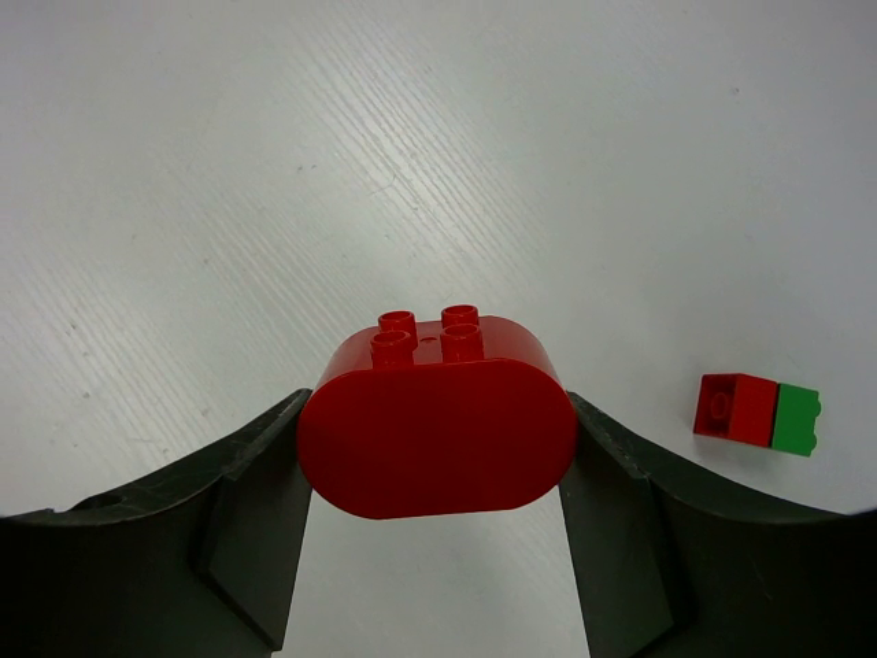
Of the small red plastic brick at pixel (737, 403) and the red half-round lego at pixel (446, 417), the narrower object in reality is the small red plastic brick.
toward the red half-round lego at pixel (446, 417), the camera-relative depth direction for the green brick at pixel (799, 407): closer
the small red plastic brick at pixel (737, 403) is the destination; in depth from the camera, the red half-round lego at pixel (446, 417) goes farther
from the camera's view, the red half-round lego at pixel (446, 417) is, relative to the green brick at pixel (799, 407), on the left.
